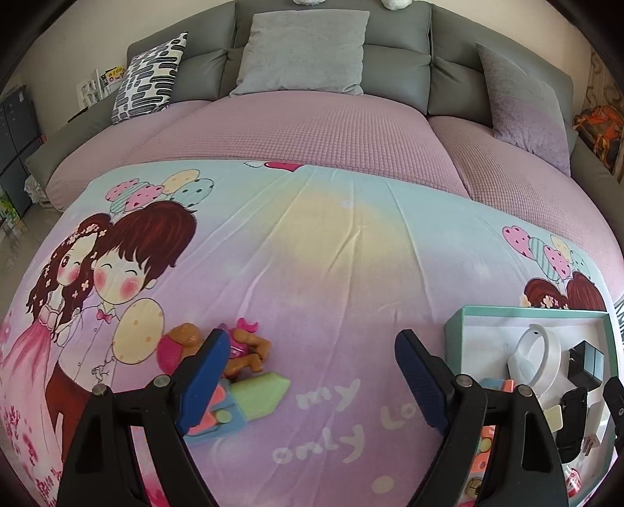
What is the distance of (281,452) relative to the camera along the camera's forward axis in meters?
0.121

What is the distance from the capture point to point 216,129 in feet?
1.341

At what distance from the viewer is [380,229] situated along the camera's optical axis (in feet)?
0.738

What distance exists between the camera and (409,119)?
47.6 cm

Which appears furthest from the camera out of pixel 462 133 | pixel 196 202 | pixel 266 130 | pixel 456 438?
pixel 462 133

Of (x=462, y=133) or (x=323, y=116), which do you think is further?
(x=462, y=133)

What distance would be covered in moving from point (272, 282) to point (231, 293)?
1.36 inches

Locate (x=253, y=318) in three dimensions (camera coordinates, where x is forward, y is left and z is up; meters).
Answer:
(0.175, 0.043, -0.037)

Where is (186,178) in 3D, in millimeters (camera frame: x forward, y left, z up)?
(289, 176, 128)

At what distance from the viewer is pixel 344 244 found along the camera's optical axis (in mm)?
214

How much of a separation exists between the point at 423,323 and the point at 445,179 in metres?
0.280

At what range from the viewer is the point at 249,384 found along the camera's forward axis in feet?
0.421

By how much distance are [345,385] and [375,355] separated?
0.099ft

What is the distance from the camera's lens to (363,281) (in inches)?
7.60

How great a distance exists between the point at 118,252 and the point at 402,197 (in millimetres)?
336

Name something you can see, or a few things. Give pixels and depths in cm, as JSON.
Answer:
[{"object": "tray", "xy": [460, 319], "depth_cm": 13.7}, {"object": "cartoon-print sheet", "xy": [312, 254], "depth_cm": 20.9}, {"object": "toys", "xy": [250, 350], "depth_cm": 14.6}]

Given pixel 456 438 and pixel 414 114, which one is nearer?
pixel 456 438

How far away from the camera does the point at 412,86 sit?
22.76 inches
